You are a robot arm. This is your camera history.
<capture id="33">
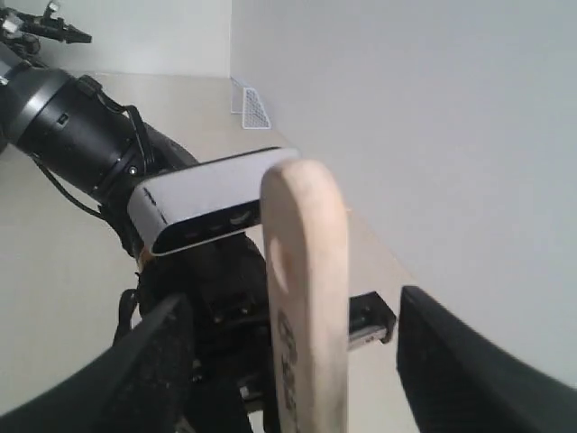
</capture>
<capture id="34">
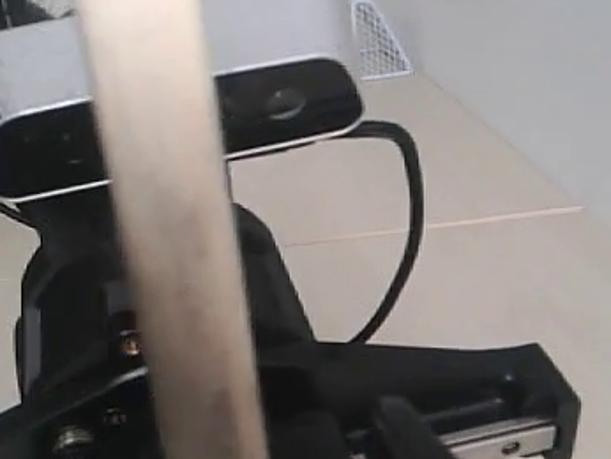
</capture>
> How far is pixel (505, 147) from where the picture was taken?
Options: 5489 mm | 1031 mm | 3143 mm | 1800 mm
1031 mm
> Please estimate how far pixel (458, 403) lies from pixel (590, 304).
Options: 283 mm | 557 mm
557 mm
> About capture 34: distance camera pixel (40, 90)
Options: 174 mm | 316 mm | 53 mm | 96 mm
174 mm
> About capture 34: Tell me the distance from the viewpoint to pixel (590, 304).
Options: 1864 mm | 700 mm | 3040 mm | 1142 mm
700 mm
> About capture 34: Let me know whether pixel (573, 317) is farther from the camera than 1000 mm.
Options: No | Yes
No
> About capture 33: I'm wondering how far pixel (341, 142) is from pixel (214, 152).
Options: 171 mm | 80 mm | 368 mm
368 mm
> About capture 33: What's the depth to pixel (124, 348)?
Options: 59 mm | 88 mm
88 mm
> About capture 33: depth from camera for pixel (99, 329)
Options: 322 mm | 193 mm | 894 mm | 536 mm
536 mm
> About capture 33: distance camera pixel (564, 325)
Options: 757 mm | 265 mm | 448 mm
448 mm
